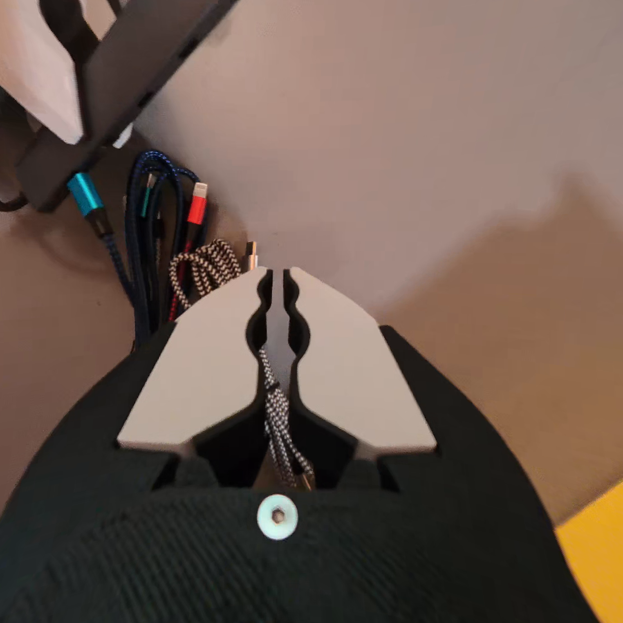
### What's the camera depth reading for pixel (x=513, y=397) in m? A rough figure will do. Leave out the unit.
0.18

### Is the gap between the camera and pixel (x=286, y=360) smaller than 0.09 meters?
Nope.

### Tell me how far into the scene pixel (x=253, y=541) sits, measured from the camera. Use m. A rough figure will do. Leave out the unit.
0.05

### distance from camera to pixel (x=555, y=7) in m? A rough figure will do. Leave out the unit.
0.16

